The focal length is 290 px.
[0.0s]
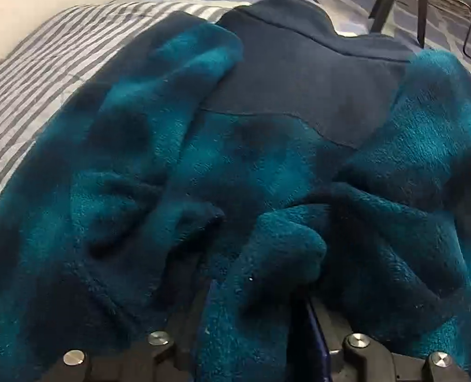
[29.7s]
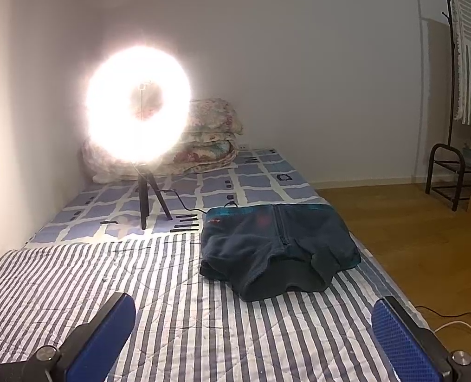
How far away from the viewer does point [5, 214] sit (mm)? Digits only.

673

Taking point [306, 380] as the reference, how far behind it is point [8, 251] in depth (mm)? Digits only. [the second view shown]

345

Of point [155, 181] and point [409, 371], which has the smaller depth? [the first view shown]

point [409, 371]

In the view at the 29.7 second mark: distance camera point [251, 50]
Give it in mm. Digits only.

1603

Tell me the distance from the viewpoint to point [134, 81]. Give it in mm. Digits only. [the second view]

713

